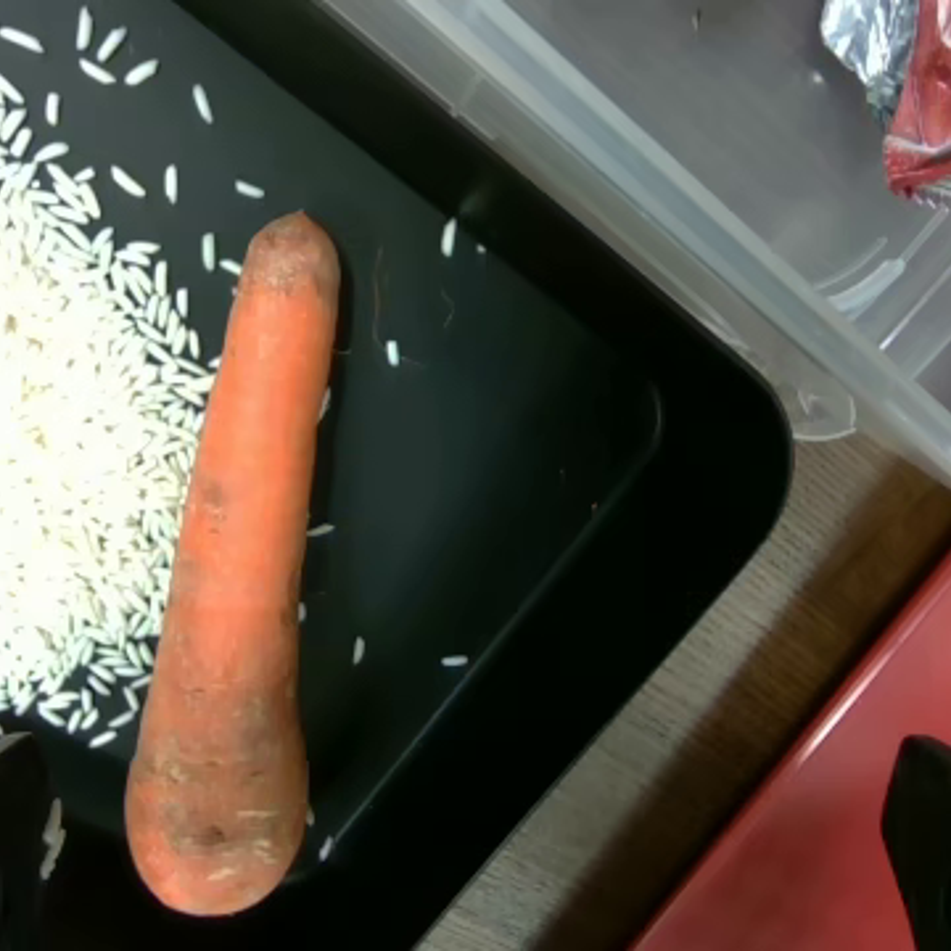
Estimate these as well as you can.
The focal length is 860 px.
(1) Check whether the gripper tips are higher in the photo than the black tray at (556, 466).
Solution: no
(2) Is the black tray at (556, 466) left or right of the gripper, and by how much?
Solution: 0.7 inches right
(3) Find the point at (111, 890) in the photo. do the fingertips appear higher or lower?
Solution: higher
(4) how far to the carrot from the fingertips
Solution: 3.8 inches
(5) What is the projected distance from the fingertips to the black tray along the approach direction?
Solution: 4.2 inches
